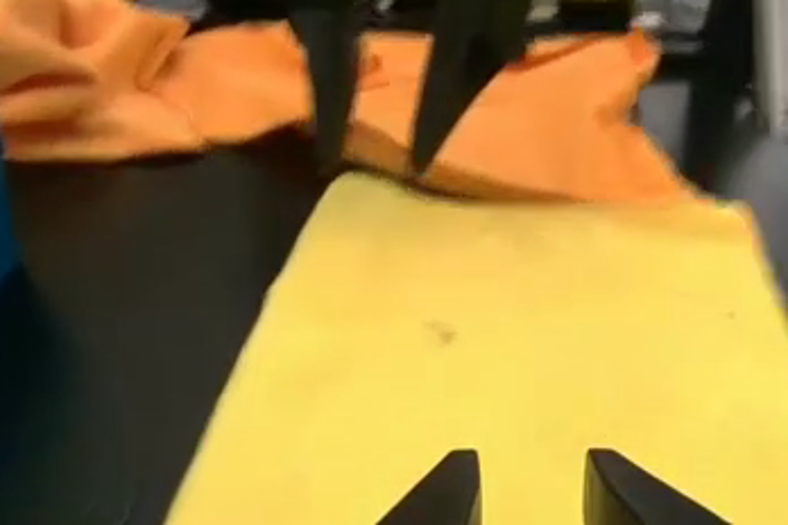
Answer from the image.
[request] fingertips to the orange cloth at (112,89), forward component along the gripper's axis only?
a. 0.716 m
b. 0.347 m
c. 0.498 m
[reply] b
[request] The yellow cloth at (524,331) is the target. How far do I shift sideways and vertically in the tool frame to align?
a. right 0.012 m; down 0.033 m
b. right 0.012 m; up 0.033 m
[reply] a
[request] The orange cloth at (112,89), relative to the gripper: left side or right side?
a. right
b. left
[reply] b
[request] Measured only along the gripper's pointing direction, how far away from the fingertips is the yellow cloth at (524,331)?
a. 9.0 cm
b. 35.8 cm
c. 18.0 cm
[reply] c
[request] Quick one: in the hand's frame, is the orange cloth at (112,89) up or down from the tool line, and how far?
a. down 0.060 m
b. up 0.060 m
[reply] b
